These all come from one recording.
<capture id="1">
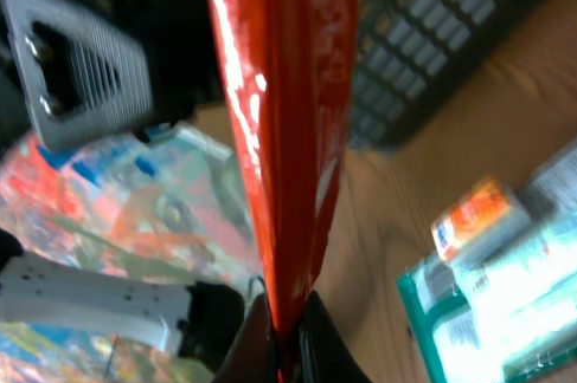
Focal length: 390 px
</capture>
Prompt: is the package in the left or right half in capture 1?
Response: Right.

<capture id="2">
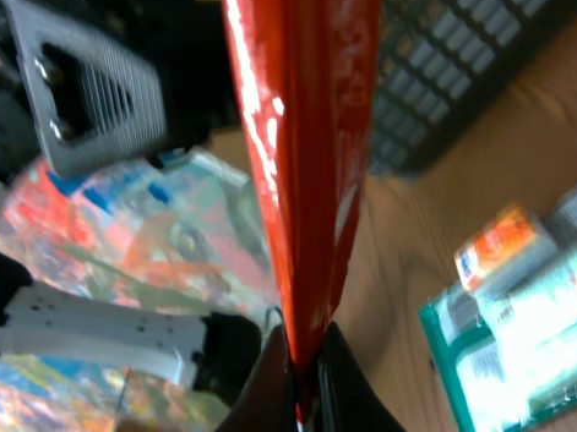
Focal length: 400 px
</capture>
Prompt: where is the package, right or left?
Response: Right.

